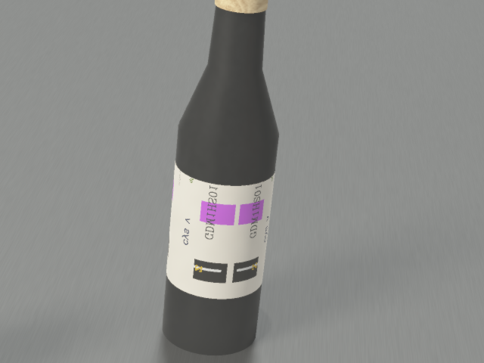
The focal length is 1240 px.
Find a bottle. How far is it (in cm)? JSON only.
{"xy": [222, 191], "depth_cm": 71.7}
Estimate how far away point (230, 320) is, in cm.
75.5
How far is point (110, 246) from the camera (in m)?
0.881
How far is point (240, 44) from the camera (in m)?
0.697
